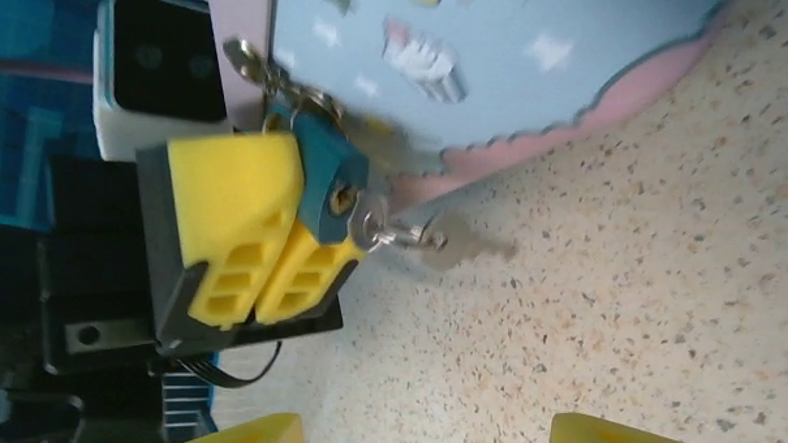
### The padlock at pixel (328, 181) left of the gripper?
yes

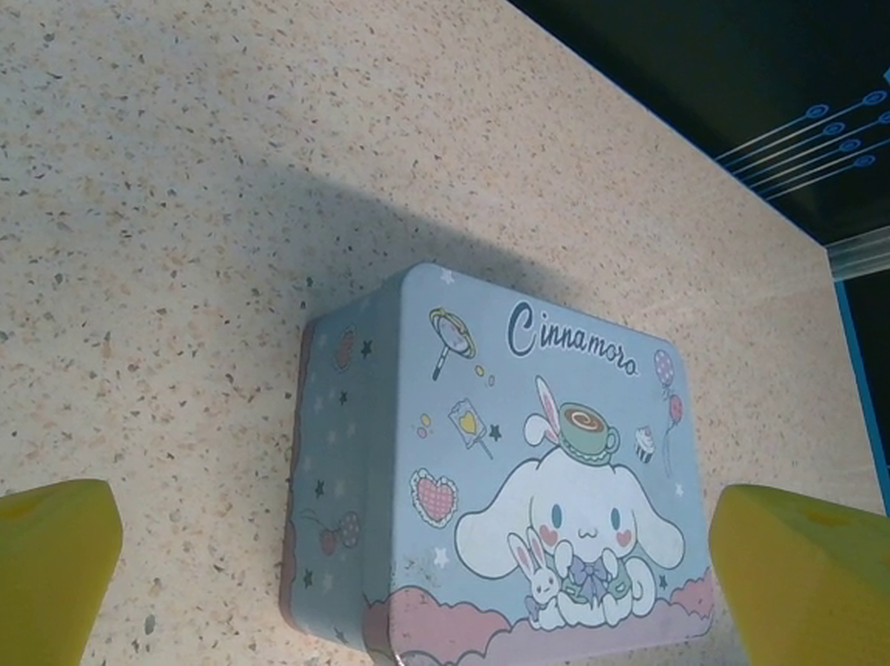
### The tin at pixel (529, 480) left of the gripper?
no

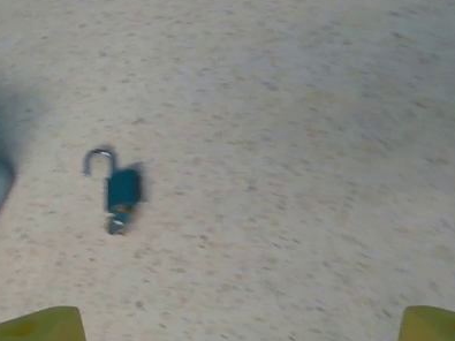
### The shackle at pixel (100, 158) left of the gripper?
yes

